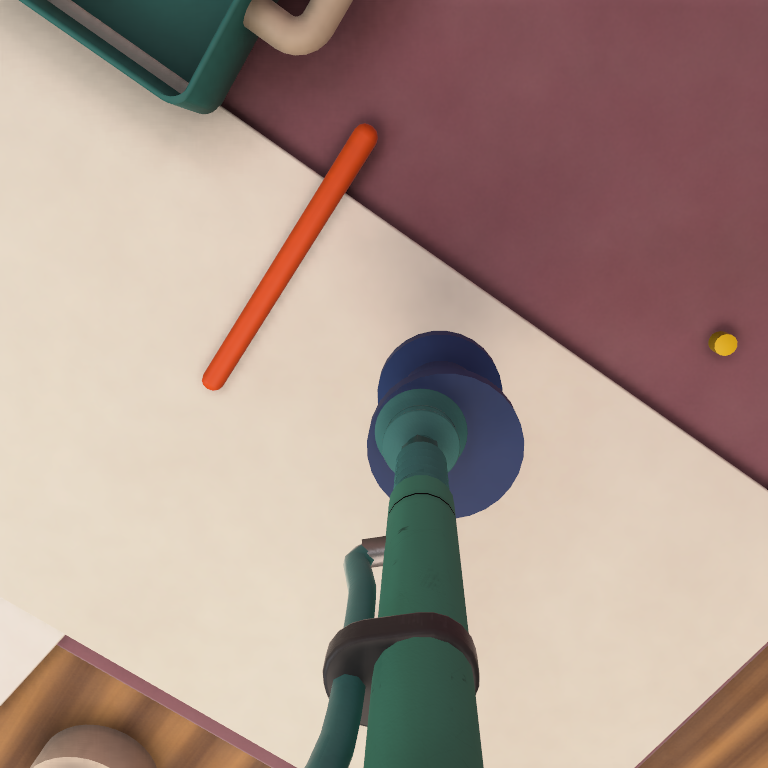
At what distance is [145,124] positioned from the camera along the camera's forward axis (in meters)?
0.34

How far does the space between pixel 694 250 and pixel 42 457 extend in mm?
392

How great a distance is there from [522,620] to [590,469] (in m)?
0.11

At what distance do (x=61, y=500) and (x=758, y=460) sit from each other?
0.42 meters

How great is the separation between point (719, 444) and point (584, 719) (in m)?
0.20

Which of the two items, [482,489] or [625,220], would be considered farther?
[625,220]

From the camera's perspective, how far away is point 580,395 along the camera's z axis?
363 mm

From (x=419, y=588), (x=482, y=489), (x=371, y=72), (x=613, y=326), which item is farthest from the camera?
(x=613, y=326)

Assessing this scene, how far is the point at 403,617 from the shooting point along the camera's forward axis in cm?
11.6

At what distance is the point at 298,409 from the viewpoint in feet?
1.23

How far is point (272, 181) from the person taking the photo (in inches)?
13.37

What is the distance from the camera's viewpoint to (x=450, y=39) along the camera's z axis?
32.2cm

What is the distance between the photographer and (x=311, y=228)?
1.115ft

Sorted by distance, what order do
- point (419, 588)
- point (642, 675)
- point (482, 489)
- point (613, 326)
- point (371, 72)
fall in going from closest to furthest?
point (419, 588)
point (482, 489)
point (371, 72)
point (613, 326)
point (642, 675)

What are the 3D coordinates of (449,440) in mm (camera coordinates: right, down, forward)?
(22, 19, 215)

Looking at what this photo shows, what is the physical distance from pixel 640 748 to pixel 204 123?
1.532 feet

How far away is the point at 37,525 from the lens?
407mm

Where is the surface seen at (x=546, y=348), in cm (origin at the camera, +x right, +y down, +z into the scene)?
(8.9, -1.9, 35.7)

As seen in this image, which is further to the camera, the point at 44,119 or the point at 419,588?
the point at 44,119

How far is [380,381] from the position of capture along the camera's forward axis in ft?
0.95

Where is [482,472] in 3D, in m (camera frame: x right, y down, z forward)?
(0.035, 0.032, 0.233)

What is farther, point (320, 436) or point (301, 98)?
point (320, 436)

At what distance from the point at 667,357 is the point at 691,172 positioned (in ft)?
0.32
